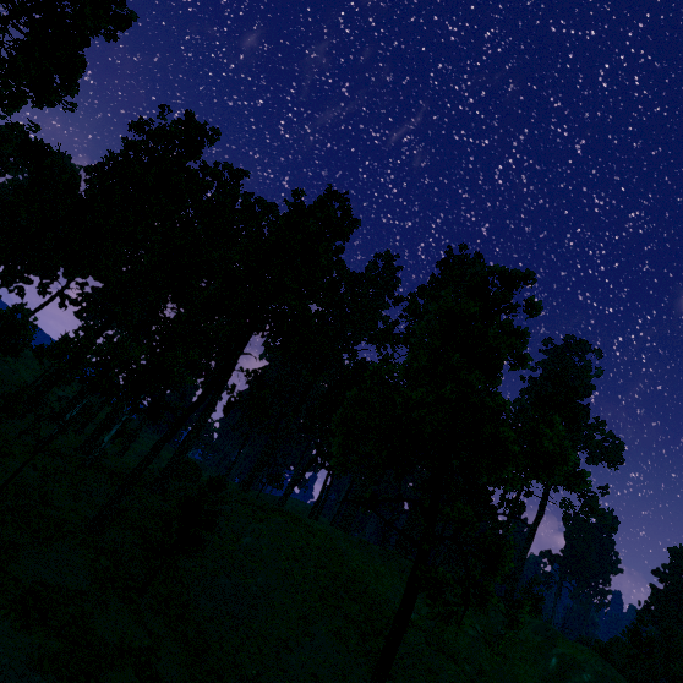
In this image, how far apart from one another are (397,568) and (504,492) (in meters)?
21.6

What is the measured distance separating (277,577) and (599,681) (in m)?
27.7

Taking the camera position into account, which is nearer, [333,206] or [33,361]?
[333,206]

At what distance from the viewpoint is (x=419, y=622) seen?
30.4m

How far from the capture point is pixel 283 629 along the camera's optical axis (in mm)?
22885

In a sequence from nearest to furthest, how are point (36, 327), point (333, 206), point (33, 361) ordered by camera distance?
1. point (333, 206)
2. point (36, 327)
3. point (33, 361)

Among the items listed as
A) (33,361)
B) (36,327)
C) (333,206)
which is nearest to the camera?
(333,206)

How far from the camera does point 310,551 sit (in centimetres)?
3033

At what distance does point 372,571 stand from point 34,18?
176 ft

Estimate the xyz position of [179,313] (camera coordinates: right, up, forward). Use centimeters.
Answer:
(-952, 161, 2280)

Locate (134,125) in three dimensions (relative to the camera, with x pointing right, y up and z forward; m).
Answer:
(-16.46, 17.11, 31.03)

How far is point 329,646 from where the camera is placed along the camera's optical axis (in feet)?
74.0

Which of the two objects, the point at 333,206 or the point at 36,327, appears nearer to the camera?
the point at 333,206

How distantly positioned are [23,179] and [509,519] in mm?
104470

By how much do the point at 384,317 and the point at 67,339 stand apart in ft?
142

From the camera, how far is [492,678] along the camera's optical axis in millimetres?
28374

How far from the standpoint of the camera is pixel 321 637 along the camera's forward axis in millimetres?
23121

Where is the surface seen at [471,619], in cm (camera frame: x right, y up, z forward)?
(1142, -2446, 3418)

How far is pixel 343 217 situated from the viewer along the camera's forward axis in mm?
45948

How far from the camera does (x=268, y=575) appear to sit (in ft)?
83.9

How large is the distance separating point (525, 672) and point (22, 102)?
6101 centimetres

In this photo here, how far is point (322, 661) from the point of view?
21327 mm
